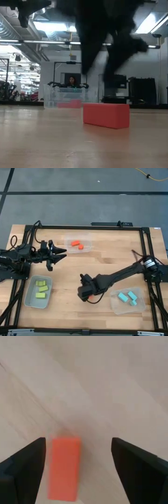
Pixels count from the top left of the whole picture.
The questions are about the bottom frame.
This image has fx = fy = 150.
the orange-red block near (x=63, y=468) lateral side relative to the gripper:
left
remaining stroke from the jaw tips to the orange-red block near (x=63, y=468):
16 mm
